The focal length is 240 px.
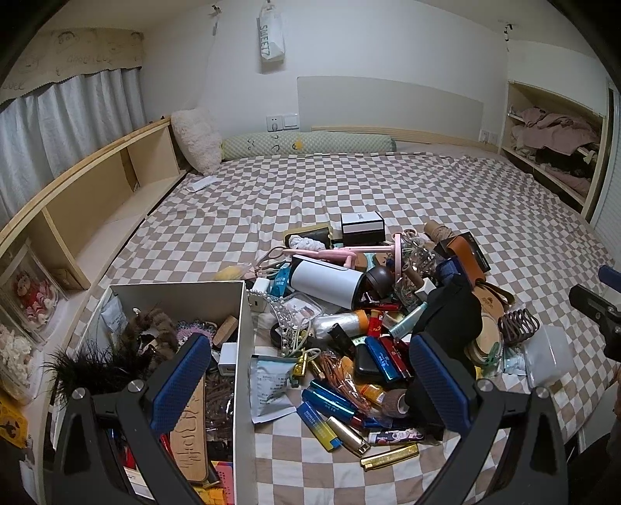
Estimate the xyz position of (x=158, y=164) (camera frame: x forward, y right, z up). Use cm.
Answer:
(84.8, -67.6, 46.0)

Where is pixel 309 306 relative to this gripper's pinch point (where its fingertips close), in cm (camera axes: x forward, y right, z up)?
(27.9, 0.2, -3.5)

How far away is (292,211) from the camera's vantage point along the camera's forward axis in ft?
2.260

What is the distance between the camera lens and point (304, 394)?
304 mm

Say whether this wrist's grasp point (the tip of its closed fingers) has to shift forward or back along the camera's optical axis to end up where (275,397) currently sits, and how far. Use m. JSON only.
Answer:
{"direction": "forward", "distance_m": 0.153}

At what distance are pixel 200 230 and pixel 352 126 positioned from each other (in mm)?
978

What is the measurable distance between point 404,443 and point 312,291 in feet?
0.928

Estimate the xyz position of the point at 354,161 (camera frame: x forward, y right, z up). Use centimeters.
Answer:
(98.4, 21.0, 47.0)

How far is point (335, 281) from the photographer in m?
0.382

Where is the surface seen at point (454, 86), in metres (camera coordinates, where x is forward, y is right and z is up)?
(0.878, 0.843, 1.034)

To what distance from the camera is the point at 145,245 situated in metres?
0.568

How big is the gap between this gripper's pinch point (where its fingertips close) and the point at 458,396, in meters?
0.087

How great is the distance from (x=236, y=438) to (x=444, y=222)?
0.711 metres

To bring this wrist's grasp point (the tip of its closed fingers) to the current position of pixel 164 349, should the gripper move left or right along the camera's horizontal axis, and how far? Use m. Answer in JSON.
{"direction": "left", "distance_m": 0.188}

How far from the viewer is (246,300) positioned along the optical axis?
13.39 inches

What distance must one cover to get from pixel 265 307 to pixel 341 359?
174mm

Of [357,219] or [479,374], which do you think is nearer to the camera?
[479,374]

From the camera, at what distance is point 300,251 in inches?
17.40

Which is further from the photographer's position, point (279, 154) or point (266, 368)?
point (279, 154)

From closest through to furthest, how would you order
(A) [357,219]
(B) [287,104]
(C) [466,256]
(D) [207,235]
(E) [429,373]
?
1. (E) [429,373]
2. (C) [466,256]
3. (A) [357,219]
4. (D) [207,235]
5. (B) [287,104]

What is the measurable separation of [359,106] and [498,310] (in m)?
1.153

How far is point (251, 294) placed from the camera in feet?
1.197

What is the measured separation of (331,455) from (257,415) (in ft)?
0.369

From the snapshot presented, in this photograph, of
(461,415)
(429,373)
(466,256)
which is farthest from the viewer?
(466,256)

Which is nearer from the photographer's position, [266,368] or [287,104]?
[266,368]

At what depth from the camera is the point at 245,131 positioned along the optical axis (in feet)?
3.608

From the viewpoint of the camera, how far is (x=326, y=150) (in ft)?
3.468
